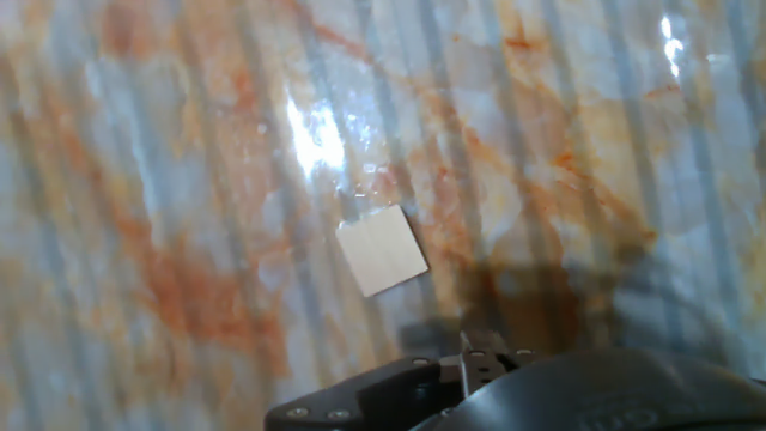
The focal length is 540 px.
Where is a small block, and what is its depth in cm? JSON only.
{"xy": [378, 244], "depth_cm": 36.7}
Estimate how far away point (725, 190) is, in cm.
41.7
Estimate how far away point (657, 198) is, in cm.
41.6
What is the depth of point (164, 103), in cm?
40.9
